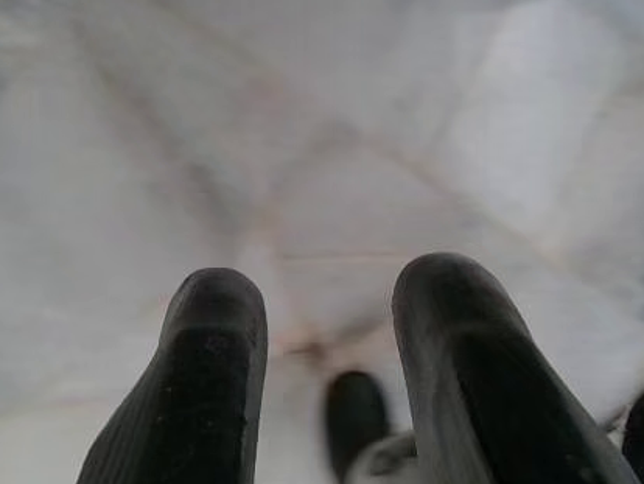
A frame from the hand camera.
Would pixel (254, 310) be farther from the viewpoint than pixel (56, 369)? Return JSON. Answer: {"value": false}
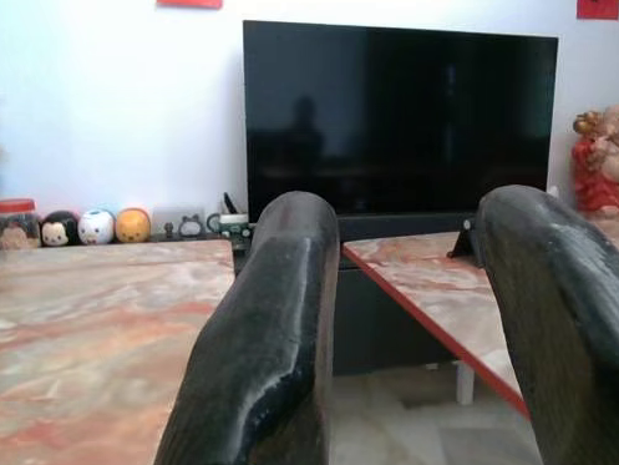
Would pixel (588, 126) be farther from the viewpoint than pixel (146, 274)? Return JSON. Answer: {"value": true}
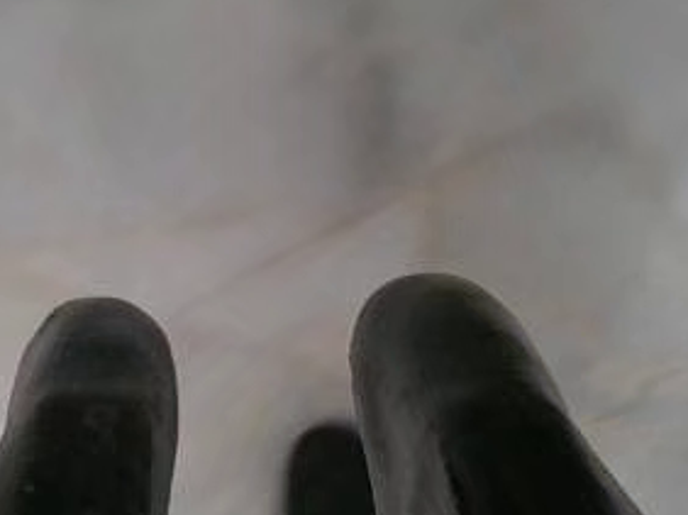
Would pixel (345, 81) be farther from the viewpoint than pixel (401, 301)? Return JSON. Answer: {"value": true}
